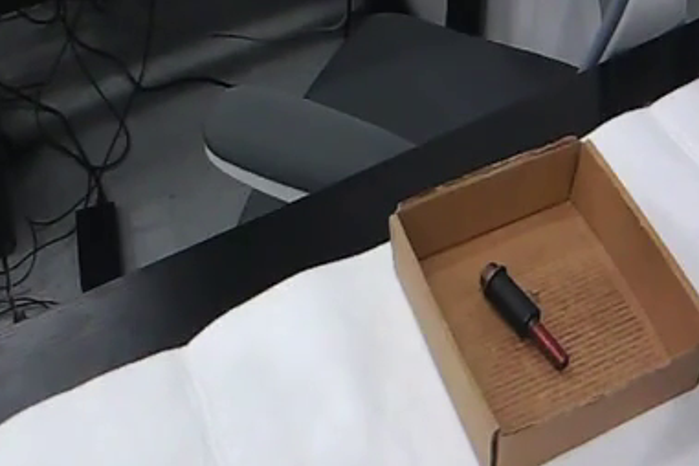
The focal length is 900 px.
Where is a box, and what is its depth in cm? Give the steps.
Location: (547, 213)
Edges: (494, 167), (611, 426)
Size in pixels = √((611 − 494)² + (426 − 167)²) = 284 px
Real size ≈ 17.6 cm
Distance = focal length × real size ÷ size in pixels = 900 × 17.6 ÷ 284 = 55.8 cm
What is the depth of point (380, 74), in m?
1.18
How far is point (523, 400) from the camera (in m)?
0.51
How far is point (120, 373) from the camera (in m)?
0.53
